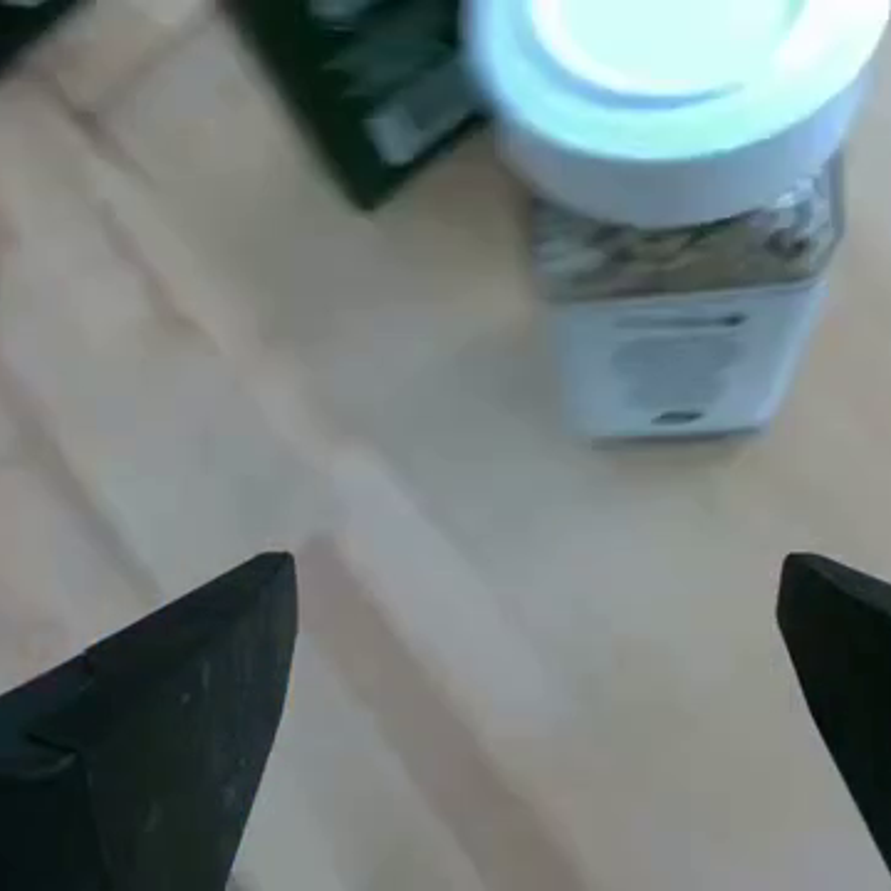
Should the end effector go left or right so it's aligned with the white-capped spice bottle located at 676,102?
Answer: Right.
